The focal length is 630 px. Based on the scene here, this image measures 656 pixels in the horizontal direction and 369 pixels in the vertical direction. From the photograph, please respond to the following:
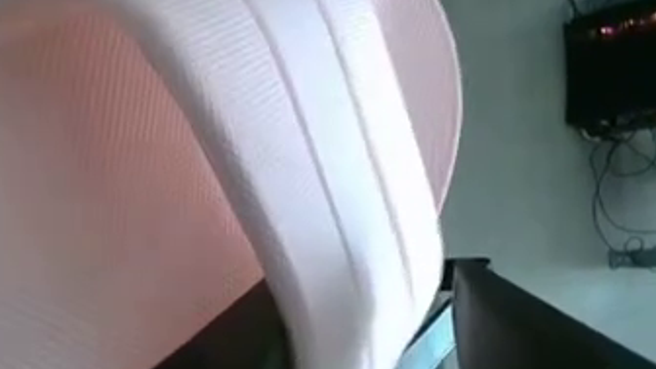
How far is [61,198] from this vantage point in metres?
0.123

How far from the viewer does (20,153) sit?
0.119 m

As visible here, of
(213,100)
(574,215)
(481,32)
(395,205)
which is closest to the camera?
(213,100)

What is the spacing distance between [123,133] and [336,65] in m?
0.051

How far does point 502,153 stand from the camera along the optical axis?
2.216 metres

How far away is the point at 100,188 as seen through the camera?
125 millimetres

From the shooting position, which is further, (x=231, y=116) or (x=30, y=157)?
(x=30, y=157)

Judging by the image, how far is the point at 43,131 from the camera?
120 millimetres

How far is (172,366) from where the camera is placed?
6.9 cm

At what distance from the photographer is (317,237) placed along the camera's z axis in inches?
3.43

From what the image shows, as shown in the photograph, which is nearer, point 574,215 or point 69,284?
point 69,284

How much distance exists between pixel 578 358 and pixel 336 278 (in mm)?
33

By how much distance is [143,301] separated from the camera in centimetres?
12.9

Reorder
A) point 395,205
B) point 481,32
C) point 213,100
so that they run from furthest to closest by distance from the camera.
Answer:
point 481,32, point 395,205, point 213,100

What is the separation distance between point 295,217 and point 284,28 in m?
0.027

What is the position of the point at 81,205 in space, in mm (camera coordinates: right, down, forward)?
(-49, 4, 124)

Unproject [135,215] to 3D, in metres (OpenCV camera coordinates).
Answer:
(-0.039, 0.006, 0.128)

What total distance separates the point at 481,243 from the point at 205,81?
207.4 cm

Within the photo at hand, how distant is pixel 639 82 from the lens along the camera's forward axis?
2454 millimetres

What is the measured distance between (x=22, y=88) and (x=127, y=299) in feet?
0.150

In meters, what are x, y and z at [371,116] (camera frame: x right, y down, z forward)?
(0.007, -0.010, 0.097)

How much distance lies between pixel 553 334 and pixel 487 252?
208.5 centimetres

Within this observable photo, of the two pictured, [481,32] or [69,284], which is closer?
[69,284]
